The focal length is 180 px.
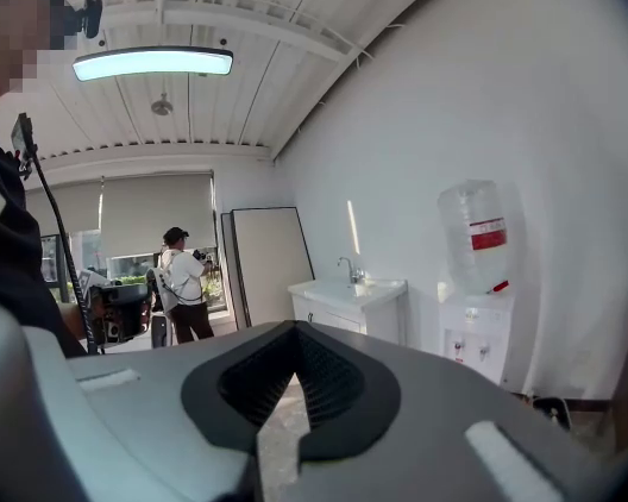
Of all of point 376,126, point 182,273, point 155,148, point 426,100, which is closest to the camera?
point 426,100

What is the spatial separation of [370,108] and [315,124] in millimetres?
849

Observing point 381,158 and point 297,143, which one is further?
point 297,143

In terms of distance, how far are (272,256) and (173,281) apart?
1159 millimetres

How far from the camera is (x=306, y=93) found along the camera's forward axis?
1573mm

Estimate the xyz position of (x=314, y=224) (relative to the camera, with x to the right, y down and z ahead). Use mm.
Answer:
(9, -335, 2220)

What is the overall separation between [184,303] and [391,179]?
223.7cm

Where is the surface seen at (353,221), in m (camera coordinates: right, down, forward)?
(0.381, -0.273, 1.672)

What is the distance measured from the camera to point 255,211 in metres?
2.230

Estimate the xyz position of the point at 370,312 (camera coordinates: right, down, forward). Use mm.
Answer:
(355, 387, 1095)

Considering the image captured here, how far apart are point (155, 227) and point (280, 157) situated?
2.266 meters

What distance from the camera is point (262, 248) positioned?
215.4 centimetres

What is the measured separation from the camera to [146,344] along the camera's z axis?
168.6 centimetres

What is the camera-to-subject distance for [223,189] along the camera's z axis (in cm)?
236.5

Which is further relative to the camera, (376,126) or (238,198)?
(238,198)

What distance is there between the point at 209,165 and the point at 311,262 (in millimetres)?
2109

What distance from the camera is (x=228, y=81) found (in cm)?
120.7

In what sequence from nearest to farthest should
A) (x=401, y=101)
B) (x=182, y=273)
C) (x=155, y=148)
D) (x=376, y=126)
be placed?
(x=401, y=101) < (x=376, y=126) < (x=182, y=273) < (x=155, y=148)

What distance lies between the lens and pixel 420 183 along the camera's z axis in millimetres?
1083

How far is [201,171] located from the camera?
91.89 inches

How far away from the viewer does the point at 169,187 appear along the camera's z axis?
2087 millimetres

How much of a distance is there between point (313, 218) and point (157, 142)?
250.6 cm

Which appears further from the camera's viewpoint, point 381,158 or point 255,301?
point 255,301
